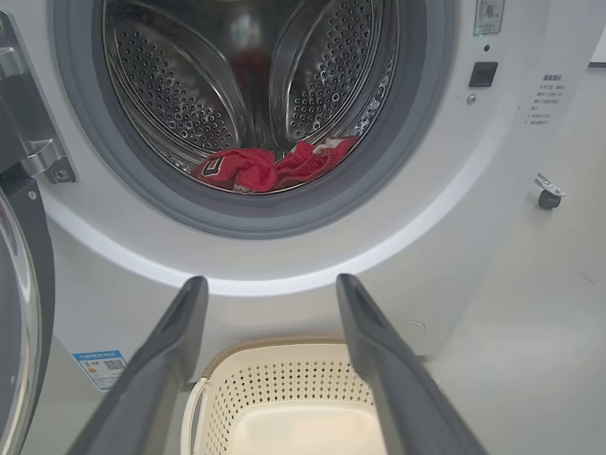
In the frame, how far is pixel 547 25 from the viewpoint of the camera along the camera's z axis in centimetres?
25.9

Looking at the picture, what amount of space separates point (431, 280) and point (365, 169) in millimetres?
175

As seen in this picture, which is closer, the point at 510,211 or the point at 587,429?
the point at 510,211

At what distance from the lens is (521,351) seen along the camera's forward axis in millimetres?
590

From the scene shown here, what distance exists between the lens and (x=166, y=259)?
1.132 ft

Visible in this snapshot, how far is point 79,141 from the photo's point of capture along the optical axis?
25.5 centimetres

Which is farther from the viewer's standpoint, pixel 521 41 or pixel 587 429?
pixel 587 429

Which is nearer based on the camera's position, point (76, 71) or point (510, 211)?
point (76, 71)

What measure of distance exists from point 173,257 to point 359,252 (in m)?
0.21

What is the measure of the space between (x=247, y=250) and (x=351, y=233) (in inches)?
4.54

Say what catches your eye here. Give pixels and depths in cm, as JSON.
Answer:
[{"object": "port", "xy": [85, 124], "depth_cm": 24.7}]

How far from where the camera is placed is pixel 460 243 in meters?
0.39

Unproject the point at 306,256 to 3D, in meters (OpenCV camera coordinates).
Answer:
(0.003, 0.034, 0.378)

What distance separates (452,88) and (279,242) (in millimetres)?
214

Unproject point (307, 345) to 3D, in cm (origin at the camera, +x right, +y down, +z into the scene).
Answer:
(0.5, 14.9, 42.0)

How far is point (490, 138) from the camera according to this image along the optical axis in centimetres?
32.0

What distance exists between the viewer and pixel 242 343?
1.333 feet

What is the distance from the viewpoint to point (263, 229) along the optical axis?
34.4 cm
